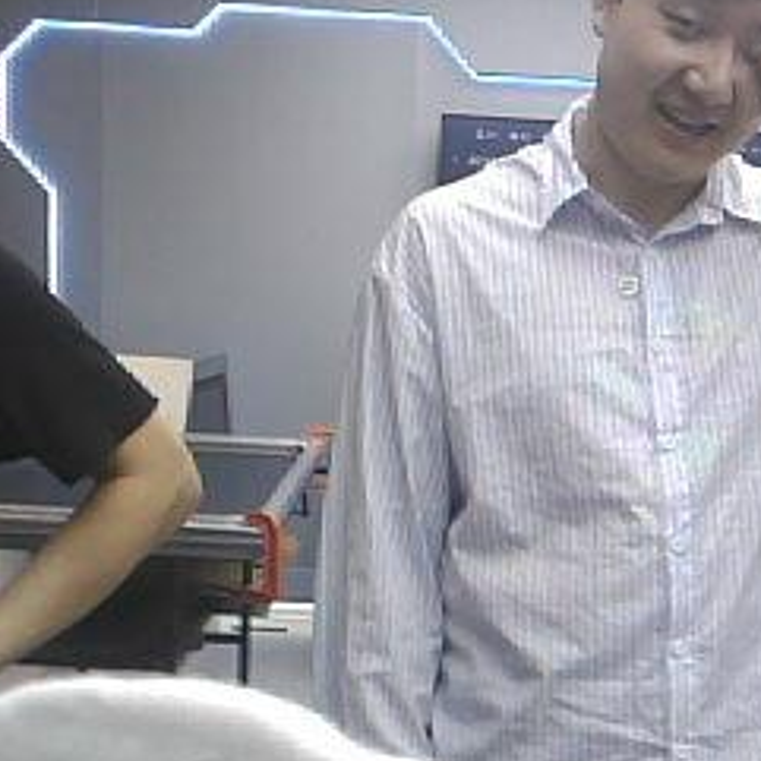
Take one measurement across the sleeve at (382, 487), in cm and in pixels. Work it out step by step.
True span ≈ 8.0 cm
Endpoints: (331, 483), (454, 493)
Span in pixels = √((454 − 331)² + (493 − 483)²) = 123 px
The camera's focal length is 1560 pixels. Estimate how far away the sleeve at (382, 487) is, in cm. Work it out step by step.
Depth = focal length × true span / span in pixels = 1560 × 8.0 / 123 = 101.5 cm
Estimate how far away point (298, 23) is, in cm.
436.7
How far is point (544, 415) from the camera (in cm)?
96.9
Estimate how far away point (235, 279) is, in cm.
441.0
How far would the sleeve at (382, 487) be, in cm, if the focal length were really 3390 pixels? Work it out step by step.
Depth = focal length × true span / span in pixels = 3390 × 8.0 / 123 = 220.5 cm
